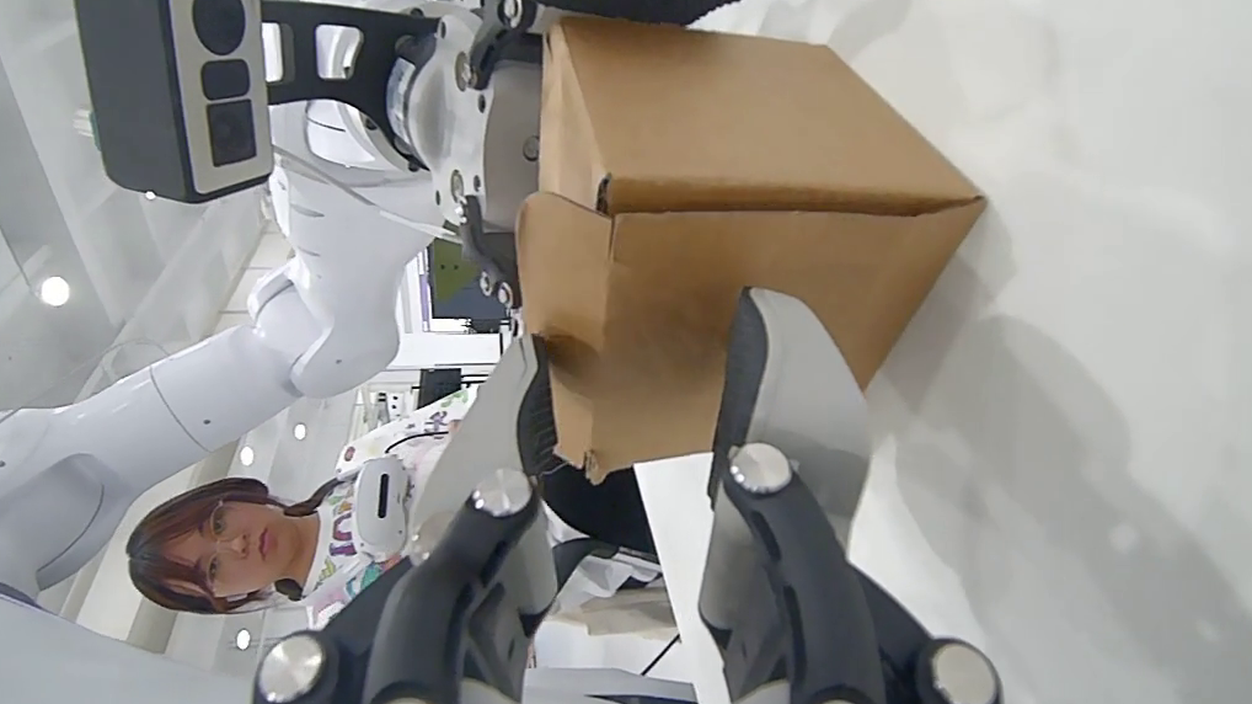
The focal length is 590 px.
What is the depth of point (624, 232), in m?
0.106
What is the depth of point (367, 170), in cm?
31.8
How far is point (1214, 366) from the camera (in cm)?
8.0
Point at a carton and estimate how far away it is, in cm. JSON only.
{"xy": [744, 120], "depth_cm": 12.8}
